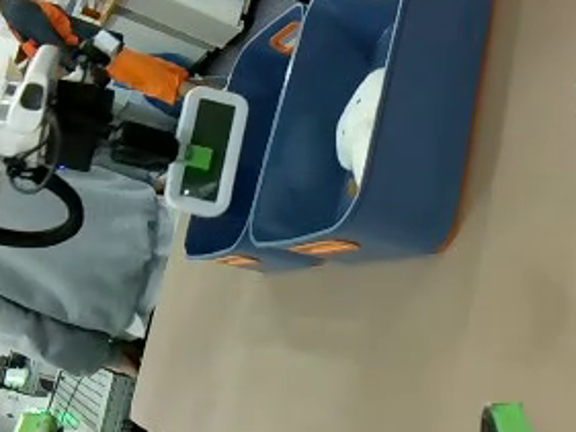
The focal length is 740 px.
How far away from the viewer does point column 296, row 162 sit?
roughly 0.718 metres
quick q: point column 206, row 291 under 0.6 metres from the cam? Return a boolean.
false
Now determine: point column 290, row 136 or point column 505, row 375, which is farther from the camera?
point column 290, row 136
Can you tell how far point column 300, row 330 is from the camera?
roughly 0.756 metres
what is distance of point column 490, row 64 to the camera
roughly 0.592 metres
